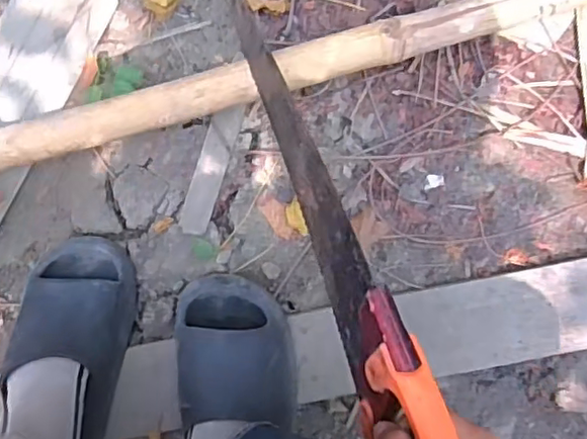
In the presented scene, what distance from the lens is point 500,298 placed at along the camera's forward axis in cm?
67.8

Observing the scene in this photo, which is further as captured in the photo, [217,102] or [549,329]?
[549,329]

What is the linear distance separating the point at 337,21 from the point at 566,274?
376 millimetres

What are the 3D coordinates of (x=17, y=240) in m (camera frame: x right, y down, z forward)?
(-0.314, 0.024, 0.675)

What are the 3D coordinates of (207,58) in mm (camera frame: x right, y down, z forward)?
(-100, -188, 697)

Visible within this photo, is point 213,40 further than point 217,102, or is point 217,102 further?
point 213,40

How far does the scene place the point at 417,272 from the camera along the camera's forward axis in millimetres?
697

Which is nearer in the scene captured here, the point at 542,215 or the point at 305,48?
the point at 305,48

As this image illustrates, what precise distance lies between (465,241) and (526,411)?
0.631ft

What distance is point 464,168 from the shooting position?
70.8cm

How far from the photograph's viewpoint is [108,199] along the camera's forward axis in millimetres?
686

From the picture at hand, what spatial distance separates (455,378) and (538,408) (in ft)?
0.296

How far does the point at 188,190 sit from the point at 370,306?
0.986 feet

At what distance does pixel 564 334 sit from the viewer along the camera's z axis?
67.8 cm

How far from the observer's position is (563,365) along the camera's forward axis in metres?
0.686

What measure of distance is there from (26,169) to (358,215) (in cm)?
38.0

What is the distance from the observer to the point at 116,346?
0.641m

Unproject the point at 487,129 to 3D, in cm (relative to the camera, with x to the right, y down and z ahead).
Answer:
(22.0, -10.3, 70.9)

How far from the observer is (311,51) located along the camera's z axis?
0.620 metres

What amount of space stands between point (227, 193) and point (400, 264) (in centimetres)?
21.2

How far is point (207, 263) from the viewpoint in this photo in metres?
0.691
